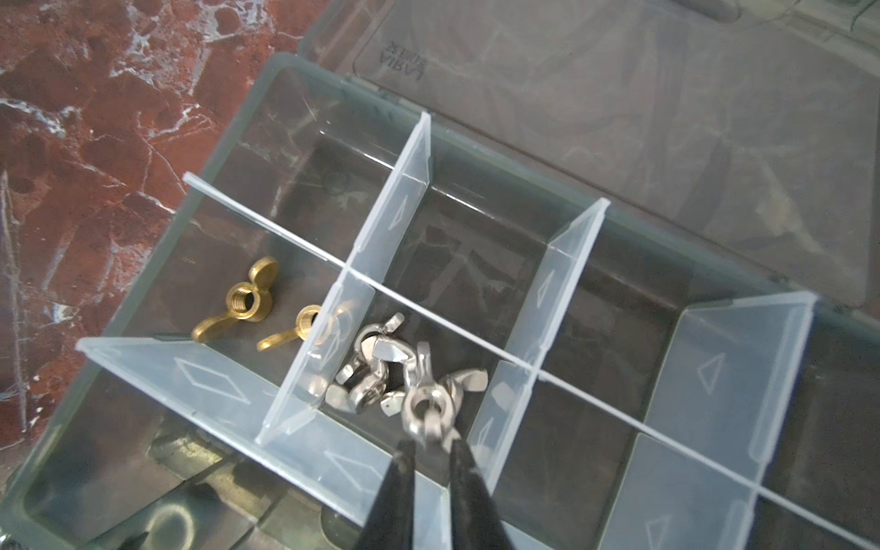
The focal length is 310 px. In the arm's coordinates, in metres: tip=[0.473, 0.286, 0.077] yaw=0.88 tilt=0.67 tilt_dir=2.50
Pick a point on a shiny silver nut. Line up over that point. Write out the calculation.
Shiny silver nut: at (392, 399)
Going straight down, the gripper lands at: (428, 419)
Gap right in the image ≈ -0.016 m
Gap up in the image ≈ 0.007 m
Image right, in the arm's axes = (cos(yaw), sin(yaw)) = (cos(0.88), sin(0.88)) = (0.637, 0.771)
Image up, in the arm's axes = (-sin(yaw), cos(yaw)) = (-0.771, 0.637)
Move = gap right × image right + gap up × image up = -0.016 × (0.637, 0.771) + 0.007 × (-0.771, 0.637) = (-0.016, -0.008) m
Goal = tip + move = (0.473, 0.286) + (-0.016, -0.008) = (0.457, 0.278) m
Length of the move = √((-0.016)² + (-0.008)²) = 0.018 m
Lined up to begin with (within 0.02 m)? 0.018 < 0.02, so yes
